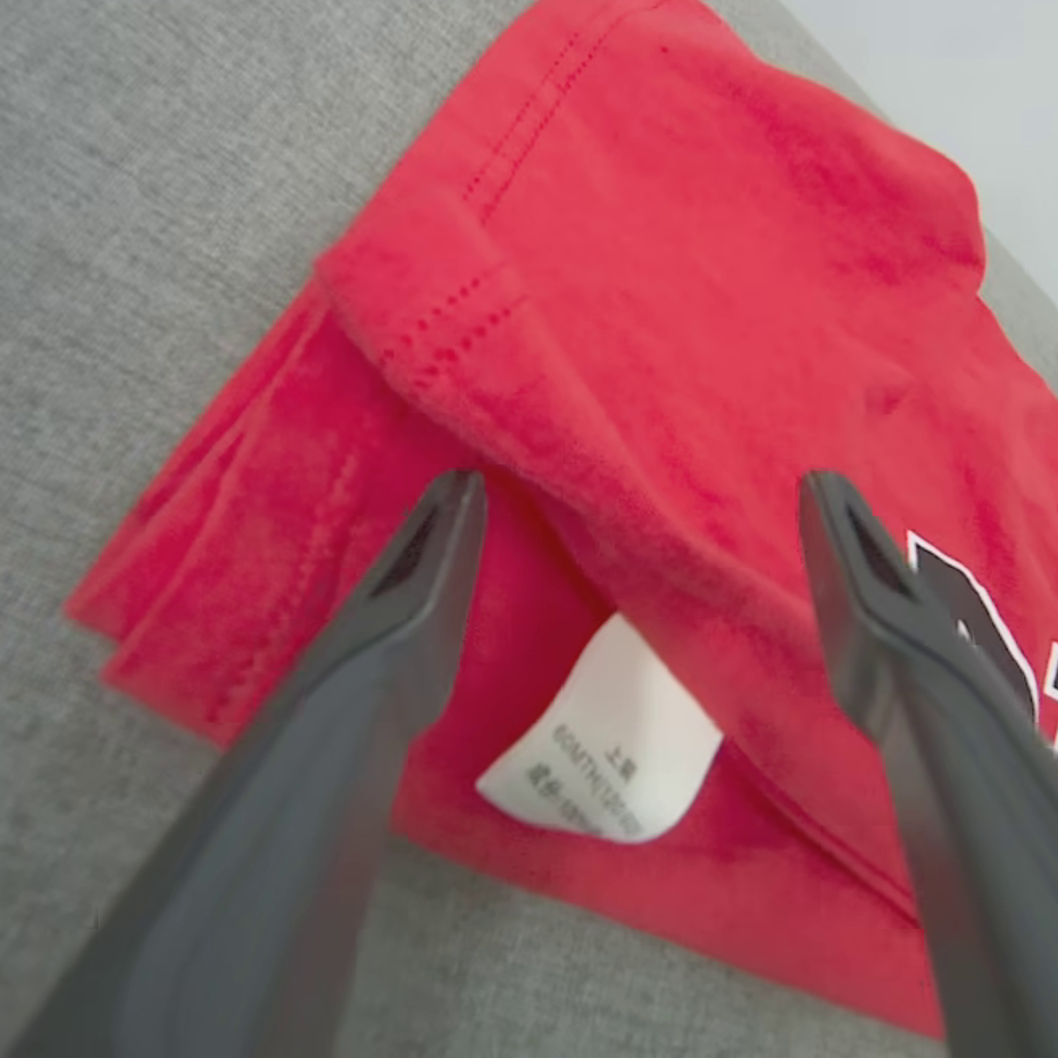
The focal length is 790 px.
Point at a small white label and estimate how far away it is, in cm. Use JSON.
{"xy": [599, 744], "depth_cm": 9.9}
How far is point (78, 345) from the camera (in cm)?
9.2
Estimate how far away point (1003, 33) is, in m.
0.45
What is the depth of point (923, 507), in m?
0.19
